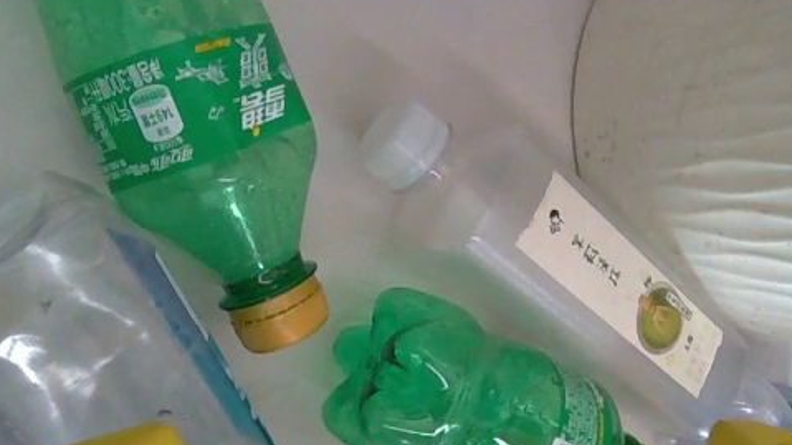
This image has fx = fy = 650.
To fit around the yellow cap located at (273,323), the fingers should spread 16 millimeters.
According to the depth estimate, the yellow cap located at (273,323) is 196 millimeters from the camera.
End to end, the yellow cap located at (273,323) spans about 29 millimeters.
